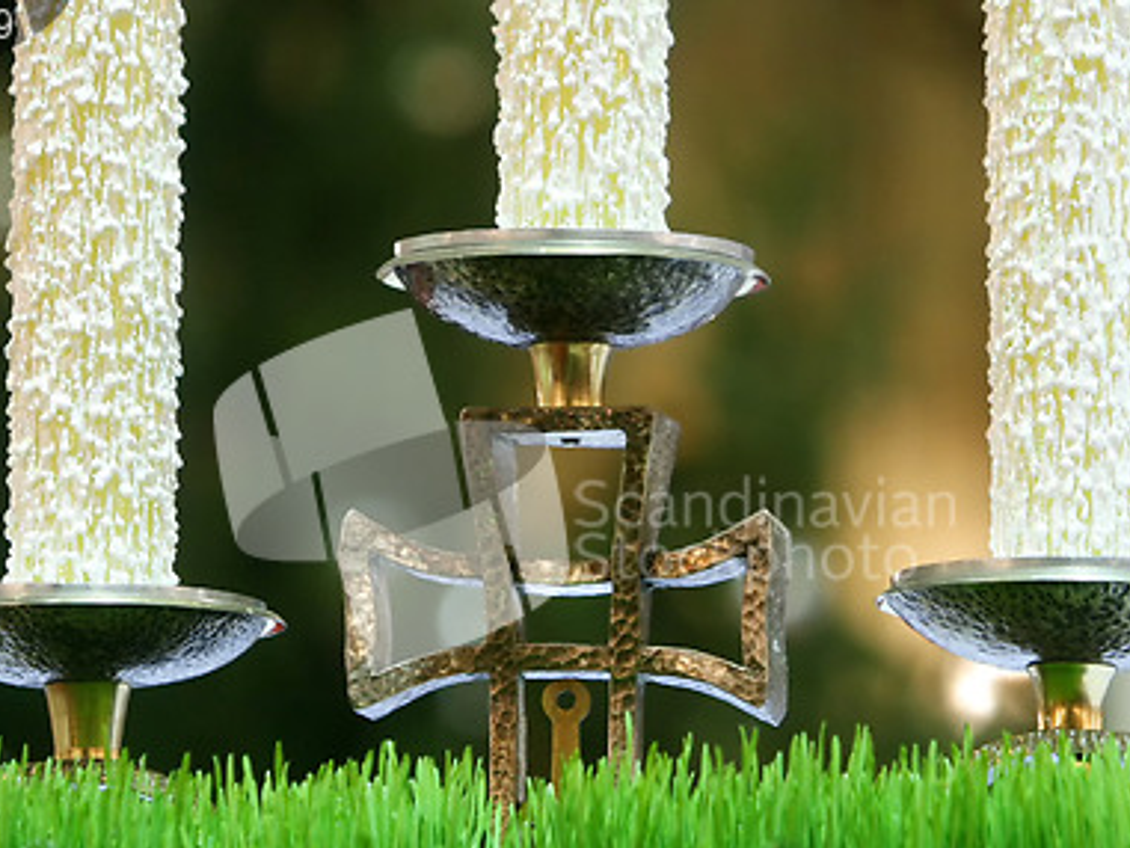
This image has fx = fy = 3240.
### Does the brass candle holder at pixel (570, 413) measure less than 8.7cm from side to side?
no

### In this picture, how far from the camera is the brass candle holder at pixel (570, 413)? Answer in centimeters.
roughly 97.0cm

